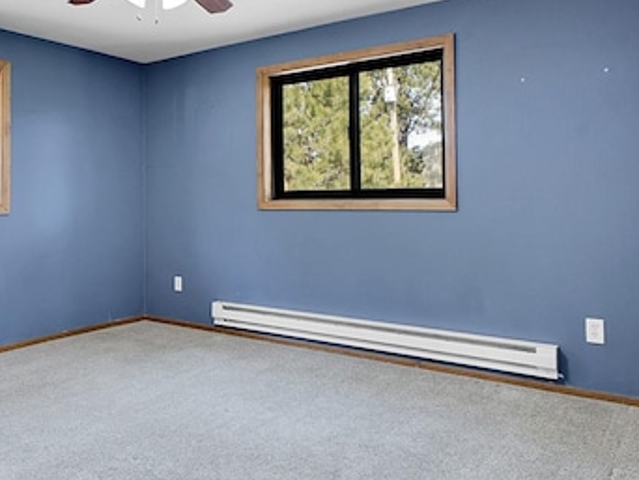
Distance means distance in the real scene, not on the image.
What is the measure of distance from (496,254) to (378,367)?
38.6 inches

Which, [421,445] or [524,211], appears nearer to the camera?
[421,445]

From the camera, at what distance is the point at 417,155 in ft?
13.5

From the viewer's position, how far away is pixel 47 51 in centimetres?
432

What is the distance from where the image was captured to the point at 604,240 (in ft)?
11.4

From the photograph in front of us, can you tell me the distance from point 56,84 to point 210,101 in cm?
119

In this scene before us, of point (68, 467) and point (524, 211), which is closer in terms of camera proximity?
point (68, 467)

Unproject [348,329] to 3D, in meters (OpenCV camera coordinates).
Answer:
(0.17, 0.58, 4.21)

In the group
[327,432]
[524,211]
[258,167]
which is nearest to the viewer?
[327,432]

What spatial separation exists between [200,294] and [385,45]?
2.40 meters

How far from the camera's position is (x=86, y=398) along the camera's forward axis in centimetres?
320

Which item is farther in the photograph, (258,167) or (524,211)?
(258,167)

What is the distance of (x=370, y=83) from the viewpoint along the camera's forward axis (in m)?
4.25

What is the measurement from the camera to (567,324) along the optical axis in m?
3.59

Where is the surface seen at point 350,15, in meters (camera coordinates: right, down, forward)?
(0.20, -1.49, 4.07)

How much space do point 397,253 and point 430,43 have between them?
4.35 ft

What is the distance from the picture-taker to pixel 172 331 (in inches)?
191

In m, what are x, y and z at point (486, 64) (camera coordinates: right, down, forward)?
(0.97, -1.04, 3.72)

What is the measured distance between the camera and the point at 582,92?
3.48m

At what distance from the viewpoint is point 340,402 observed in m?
3.29

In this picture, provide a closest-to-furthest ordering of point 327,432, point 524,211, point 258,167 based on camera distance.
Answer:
point 327,432 < point 524,211 < point 258,167

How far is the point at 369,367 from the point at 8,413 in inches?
82.2

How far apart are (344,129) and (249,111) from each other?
78 centimetres
